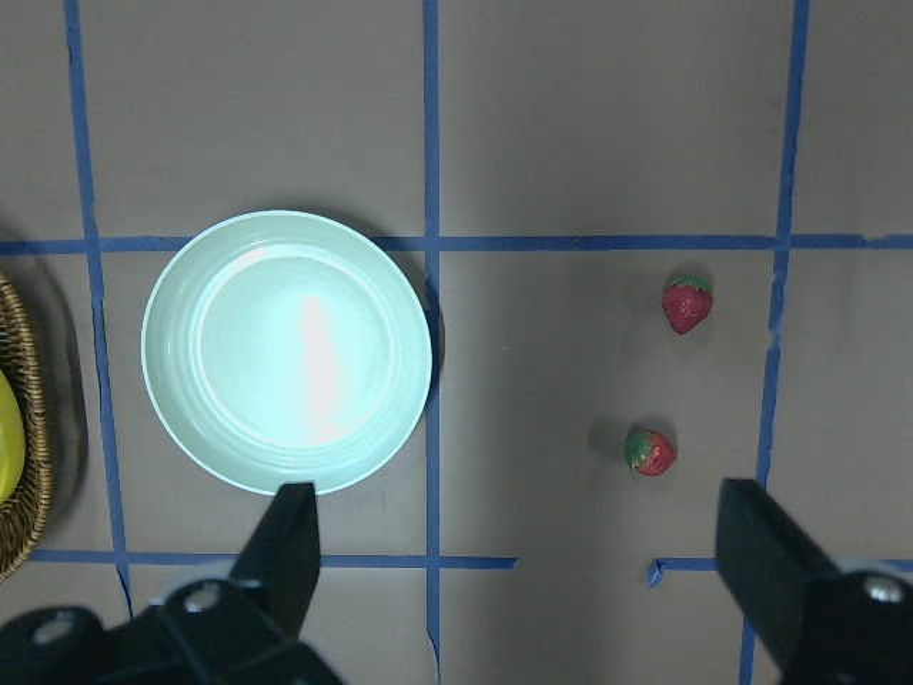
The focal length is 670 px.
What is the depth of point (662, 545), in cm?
49.5
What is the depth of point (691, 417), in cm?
47.7
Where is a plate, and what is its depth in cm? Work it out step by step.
Location: (287, 346)
Endpoints: (141, 352), (430, 352)
Size in the image = 430 - 141 = 289 px
Actual size ≈ 19.7 cm
Distance from the camera = focal length · actual size / size in the image = 670 · 19.7 / 289 = 45.7 cm
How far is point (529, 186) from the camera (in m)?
0.451
